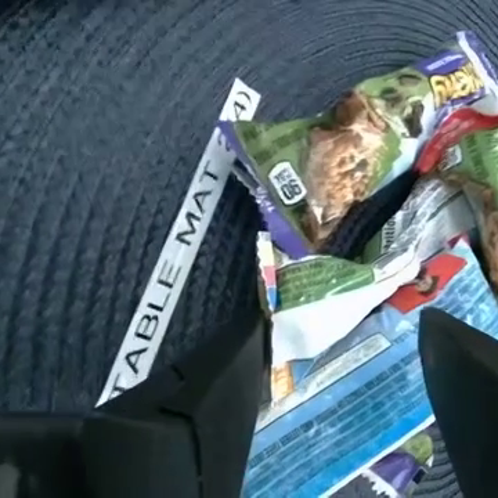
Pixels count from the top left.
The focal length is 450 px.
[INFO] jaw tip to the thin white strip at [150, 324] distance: 5.0 centimetres.
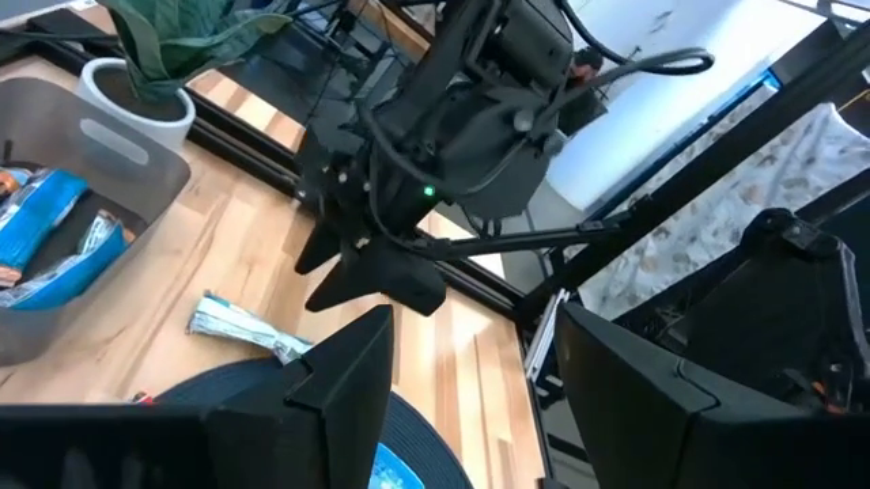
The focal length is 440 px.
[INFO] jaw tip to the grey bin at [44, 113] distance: 44.5 centimetres.
